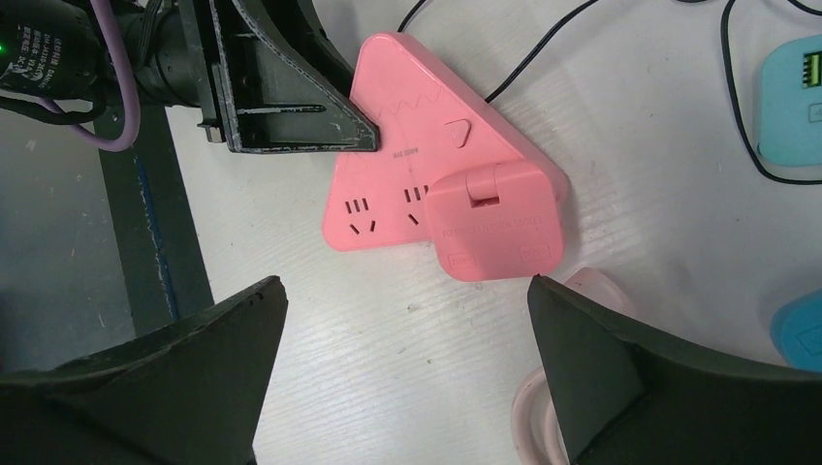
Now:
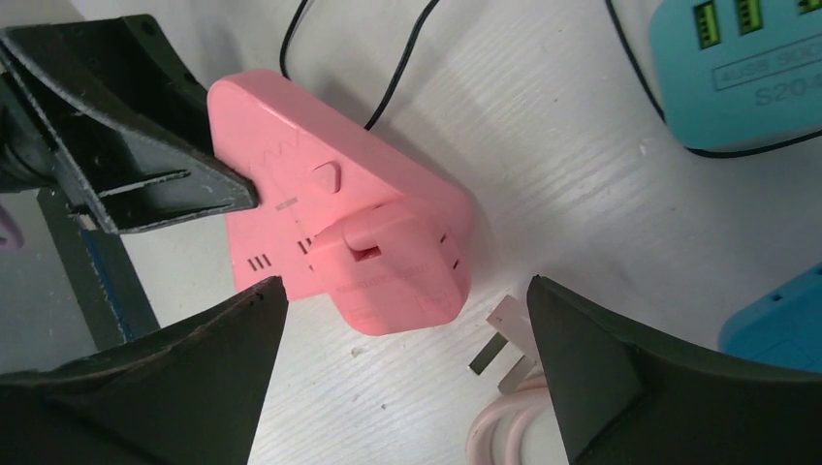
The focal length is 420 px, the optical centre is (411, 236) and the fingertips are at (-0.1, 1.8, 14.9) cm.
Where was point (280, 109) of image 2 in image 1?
[429, 67]
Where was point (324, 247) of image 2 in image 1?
[443, 191]
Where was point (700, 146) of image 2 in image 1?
[782, 165]
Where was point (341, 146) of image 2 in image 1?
[476, 108]
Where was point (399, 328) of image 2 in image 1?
[494, 276]
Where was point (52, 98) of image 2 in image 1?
[232, 16]
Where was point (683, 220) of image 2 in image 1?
[745, 230]
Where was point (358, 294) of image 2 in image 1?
[463, 239]
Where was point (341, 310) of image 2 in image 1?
[440, 254]
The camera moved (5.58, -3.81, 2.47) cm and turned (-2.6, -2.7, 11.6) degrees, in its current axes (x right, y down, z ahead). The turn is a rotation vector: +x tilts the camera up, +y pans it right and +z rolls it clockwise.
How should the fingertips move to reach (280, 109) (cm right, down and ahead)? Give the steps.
In image 1: (429, 67)
Lens distortion: small
With the camera's turn undone = (429, 67) rotated by (2.6, 2.7, -11.6) degrees = (412, 42)
Disparity in x = 412 − 280 = 132 px
Pixels from centre = 412 − 411 = 1 px
Depth = (focal length × move right − pixels from centre × move ahead) / disparity = (420 × 5.58 − 1 × 2.47) / 132 = (2343.6 − 2.47) / 132 = 2341.13 / 132 = 17.7 cm
Right of the camera = (x − centre x) × depth / focal length = (280 − 411) × 17.7 / 420 = -5.5 cm
Down from the camera = (y − centre y) × depth / focal length = (109 − 236) × 17.7 / 420 = -5.4 cm
From the fingertips = (right, down, depth) − fingertips = (-5.5, -5.4, 17.7) − (-0.1, 1.8, 14.9) = (-5.4, -7.2, 2.8) cm
If I closed now, would that point be between the fingertips? no
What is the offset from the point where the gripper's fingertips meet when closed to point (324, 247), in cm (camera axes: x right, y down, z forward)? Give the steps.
In image 1: (443, 191)
Lens distortion: small
With the camera's turn undone = (443, 191) rotated by (2.6, 2.7, -11.6) degrees = (451, 164)
Disparity in x = 451 − 324 = 127 px
Pixels from centre = 451 − 411 = 40 px
Depth = (focal length × move right − pixels from centre × move ahead) / disparity = (420 × 5.58 − 40 × 2.47) / 127 = (2343.6 − 98.8) / 127 = 2244.8 / 127 = 17.7 cm
Right of the camera = (x − centre x) × depth / focal length = (324 − 411) × 17.7 / 420 = -3.7 cm
Down from the camera = (y − centre y) × depth / focal length = (247 − 236) × 17.7 / 420 = 0.5 cm
From the fingertips = (right, down, depth) − fingertips = (-3.7, 0.5, 17.7) − (-0.1, 1.8, 14.9) = (-3.6, -1.3, 2.8) cm
If I closed now, would that point be between the fingertips? no
